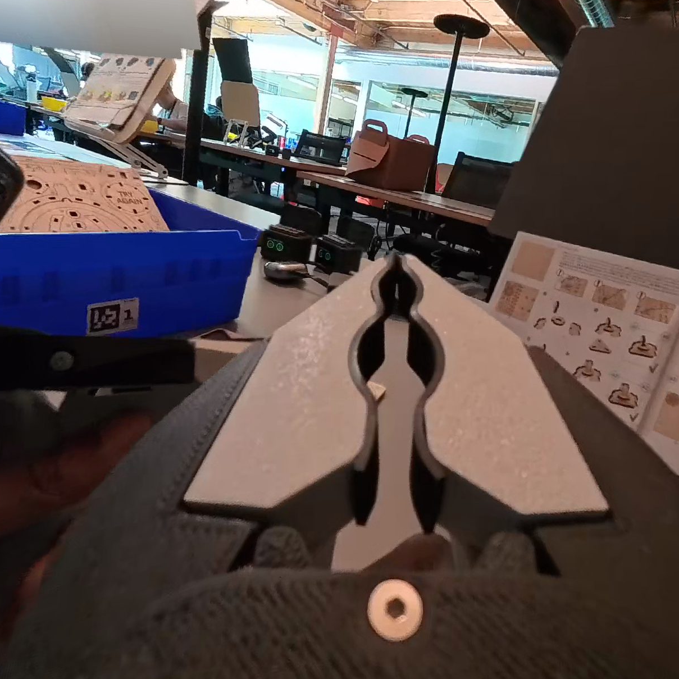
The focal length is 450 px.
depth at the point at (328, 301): 4.3 inches
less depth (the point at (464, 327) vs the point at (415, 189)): The point at (464, 327)
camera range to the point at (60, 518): 6.7 inches
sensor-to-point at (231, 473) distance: 2.9 inches
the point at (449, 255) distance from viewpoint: 83.8 inches
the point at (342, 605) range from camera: 2.1 inches
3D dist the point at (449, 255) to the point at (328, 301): 84.0 inches
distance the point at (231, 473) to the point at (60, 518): 5.1 inches
